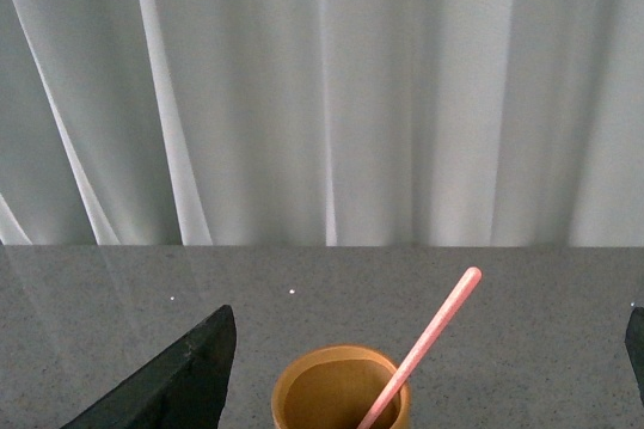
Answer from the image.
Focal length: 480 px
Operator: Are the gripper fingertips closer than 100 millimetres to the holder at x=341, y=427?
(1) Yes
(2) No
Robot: (2)
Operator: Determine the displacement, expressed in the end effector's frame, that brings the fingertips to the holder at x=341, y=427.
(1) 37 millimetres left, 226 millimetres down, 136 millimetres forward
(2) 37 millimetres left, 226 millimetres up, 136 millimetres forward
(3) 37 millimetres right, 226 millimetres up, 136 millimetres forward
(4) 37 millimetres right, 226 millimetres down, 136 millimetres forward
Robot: (1)
